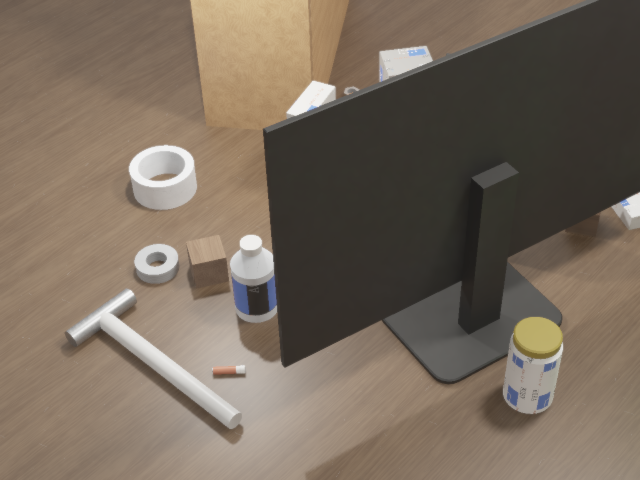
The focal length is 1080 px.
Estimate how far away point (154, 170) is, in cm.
178.1
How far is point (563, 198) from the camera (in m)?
1.483
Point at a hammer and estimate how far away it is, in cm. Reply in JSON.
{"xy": [150, 355], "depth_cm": 147.9}
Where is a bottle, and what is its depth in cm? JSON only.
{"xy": [253, 281], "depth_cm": 149.1}
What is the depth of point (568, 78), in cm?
132.7
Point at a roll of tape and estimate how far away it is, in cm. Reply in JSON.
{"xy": [159, 271], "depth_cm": 160.2}
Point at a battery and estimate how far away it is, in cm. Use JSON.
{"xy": [228, 370], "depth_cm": 147.6}
